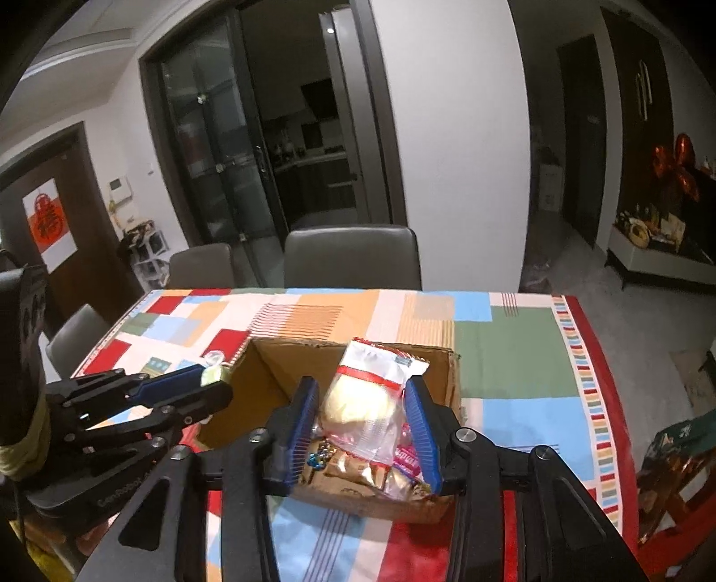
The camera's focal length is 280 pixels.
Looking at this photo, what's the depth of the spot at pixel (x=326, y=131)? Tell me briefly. Around 313cm.
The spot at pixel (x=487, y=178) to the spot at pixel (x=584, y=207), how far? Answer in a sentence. I'd say 199cm.
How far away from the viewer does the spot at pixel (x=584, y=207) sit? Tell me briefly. 198cm or so.
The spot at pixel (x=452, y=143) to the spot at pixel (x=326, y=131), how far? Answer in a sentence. The distance is about 285cm.
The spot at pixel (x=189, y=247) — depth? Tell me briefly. Close to 173cm.
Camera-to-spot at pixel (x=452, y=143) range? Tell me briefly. Looks like 98cm.
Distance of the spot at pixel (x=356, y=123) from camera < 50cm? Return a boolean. false
